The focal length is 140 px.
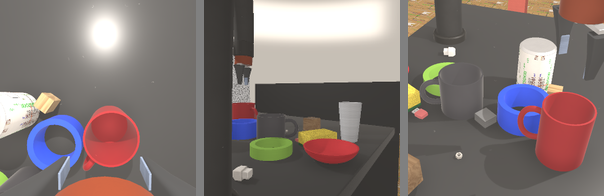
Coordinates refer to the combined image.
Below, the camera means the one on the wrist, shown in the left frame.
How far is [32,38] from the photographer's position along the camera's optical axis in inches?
12.13

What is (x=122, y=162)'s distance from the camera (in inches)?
8.15

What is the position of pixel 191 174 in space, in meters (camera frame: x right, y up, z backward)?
(0.203, -0.166, -0.298)

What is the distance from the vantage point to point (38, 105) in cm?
26.8

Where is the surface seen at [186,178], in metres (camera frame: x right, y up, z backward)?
(0.191, -0.174, -0.299)

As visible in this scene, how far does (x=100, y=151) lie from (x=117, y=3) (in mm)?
296

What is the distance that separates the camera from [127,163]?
0.998 ft

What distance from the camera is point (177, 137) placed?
29.7 centimetres

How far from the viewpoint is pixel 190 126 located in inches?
11.63

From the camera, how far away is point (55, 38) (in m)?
0.306

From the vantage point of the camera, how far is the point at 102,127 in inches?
11.85

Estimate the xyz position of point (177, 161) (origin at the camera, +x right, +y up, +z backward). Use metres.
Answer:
(0.173, -0.137, -0.299)

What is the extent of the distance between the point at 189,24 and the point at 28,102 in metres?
0.362

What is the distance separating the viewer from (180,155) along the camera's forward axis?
0.298m
